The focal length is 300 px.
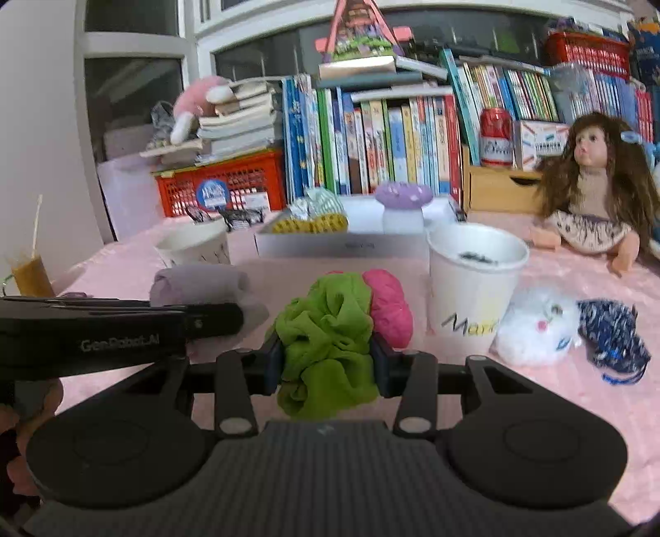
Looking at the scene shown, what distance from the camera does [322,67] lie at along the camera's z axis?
556mm

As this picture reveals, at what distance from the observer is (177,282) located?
160 mm

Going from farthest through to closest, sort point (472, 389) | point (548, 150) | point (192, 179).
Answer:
1. point (192, 179)
2. point (548, 150)
3. point (472, 389)

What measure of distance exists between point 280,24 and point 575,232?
2.826 feet

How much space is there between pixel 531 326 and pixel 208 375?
208 mm

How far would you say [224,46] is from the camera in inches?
29.48

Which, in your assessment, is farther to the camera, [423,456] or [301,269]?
[301,269]

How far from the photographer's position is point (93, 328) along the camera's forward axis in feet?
0.24

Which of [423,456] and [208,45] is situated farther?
[208,45]

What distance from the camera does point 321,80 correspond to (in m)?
0.55

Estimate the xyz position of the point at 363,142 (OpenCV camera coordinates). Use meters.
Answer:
(0.076, -0.244, 0.590)

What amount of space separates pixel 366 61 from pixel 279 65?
1.406ft

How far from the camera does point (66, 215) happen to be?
479 millimetres

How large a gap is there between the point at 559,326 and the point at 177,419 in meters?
0.23

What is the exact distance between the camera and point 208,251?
26.5cm

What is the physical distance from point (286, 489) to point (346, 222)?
1.305 feet

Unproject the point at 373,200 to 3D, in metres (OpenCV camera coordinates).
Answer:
(0.091, -0.120, 0.582)

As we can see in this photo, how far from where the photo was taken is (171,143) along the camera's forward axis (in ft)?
2.17

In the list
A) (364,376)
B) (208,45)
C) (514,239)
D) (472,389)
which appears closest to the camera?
(472,389)

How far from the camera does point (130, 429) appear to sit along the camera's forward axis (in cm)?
4.7

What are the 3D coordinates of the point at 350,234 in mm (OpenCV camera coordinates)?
(30, -36, 392)

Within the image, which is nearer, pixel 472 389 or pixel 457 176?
pixel 472 389

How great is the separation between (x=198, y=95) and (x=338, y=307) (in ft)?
2.27
